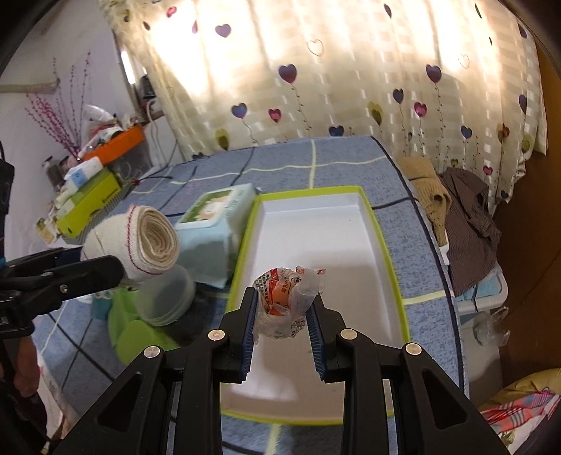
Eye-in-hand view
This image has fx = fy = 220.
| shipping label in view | nope |
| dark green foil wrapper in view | nope |
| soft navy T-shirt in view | nope |
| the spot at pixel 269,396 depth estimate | 14.9 centimeters |
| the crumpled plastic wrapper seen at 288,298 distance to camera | 11.1 centimeters |
